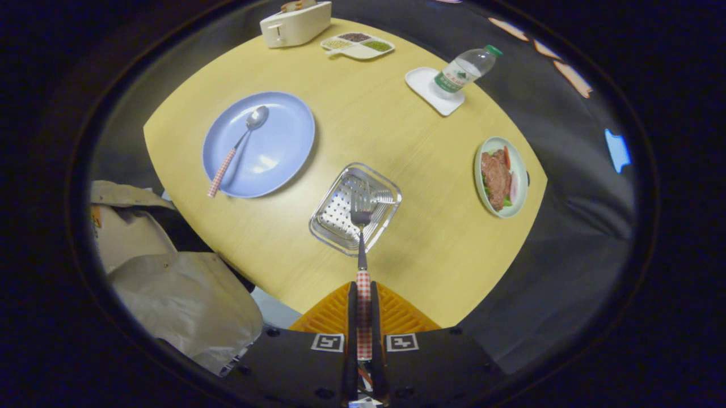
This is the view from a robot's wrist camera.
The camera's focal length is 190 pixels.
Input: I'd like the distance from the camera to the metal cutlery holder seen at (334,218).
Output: 0.294 meters, roughly.
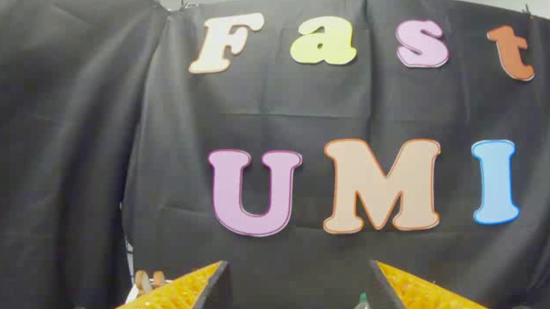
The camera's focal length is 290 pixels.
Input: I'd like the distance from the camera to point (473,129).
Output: 0.716 meters, roughly.
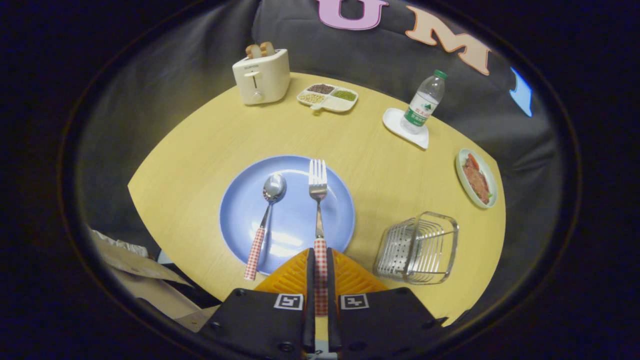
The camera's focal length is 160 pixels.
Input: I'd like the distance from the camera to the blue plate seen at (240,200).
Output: 0.250 meters, roughly.
